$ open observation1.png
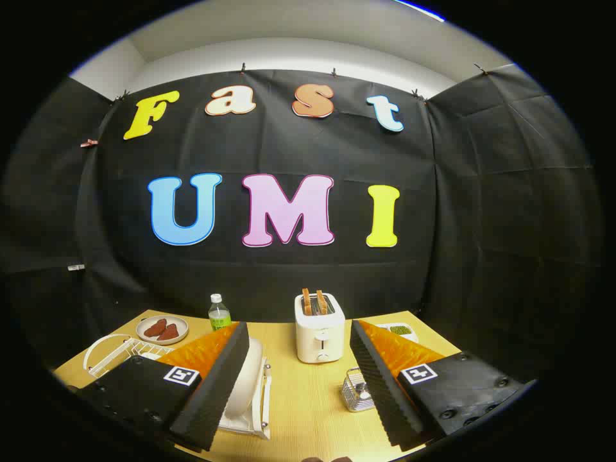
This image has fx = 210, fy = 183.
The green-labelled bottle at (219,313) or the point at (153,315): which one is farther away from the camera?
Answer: The point at (153,315)
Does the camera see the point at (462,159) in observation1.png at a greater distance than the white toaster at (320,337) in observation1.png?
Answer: Yes
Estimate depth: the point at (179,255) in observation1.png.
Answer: Approximately 67.1 cm
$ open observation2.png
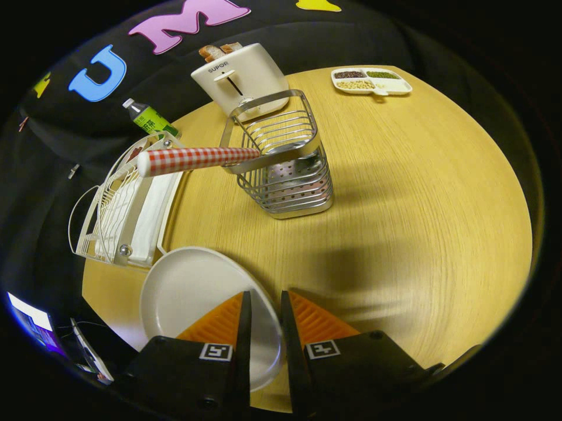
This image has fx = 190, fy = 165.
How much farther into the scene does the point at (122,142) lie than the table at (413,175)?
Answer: Approximately 44.2 cm
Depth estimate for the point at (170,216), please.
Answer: Approximately 27.0 cm
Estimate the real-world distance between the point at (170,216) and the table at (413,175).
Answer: Approximately 33.7 cm
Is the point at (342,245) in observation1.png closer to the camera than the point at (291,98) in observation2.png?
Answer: No
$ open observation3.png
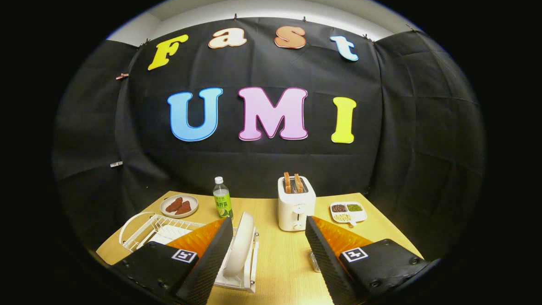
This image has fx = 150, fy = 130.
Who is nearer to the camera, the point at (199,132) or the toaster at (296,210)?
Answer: The toaster at (296,210)
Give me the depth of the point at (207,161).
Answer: Approximately 71.0 cm
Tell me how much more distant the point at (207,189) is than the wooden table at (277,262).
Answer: Approximately 43.2 cm
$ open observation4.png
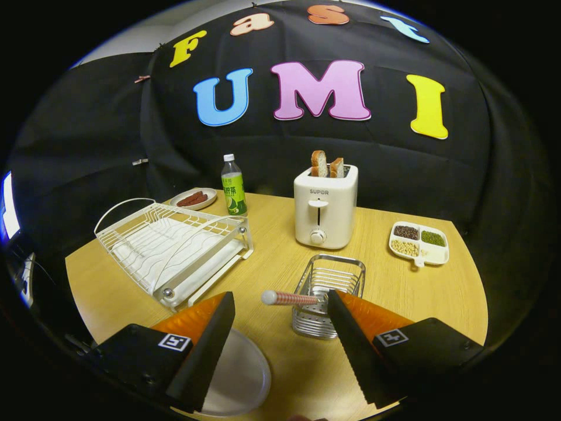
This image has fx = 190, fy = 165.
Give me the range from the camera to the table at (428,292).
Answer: Approximately 23.1 cm
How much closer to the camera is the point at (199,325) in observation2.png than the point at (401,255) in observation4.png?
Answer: 25.1 cm
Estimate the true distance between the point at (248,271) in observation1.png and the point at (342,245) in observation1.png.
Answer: Approximately 38.1 cm
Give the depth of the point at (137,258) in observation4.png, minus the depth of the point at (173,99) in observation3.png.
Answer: -23.8 cm
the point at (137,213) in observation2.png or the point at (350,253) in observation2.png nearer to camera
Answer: The point at (350,253) in observation2.png
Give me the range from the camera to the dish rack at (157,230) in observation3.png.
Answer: Approximately 36.6 cm
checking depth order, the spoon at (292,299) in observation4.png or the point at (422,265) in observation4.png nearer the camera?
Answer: The spoon at (292,299) in observation4.png
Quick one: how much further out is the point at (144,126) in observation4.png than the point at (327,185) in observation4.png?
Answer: Approximately 41.1 cm
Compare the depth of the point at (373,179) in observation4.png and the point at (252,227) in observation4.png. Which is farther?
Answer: The point at (373,179) in observation4.png
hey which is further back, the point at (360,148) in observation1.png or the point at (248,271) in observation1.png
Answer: The point at (360,148) in observation1.png
